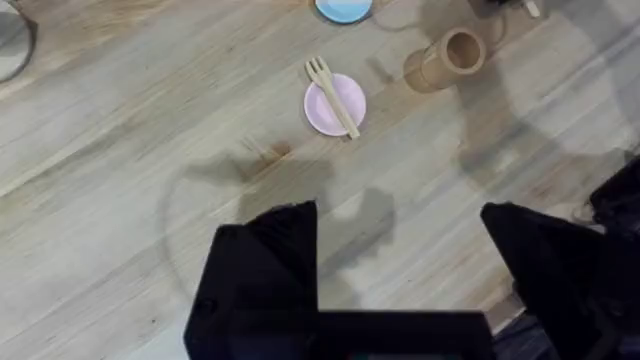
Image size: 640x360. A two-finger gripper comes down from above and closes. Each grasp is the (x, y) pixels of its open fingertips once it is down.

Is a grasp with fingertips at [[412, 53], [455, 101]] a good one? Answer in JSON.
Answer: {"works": false, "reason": "slips"}

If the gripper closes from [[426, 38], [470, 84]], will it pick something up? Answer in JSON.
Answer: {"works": true}

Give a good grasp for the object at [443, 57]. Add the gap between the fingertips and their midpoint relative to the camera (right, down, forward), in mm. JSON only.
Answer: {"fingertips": [[432, 35], [466, 86]], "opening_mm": 78, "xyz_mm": [169, -157, 465]}

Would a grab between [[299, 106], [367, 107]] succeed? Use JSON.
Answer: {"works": true}

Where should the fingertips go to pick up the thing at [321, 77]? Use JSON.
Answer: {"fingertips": [[299, 96], [368, 100]]}

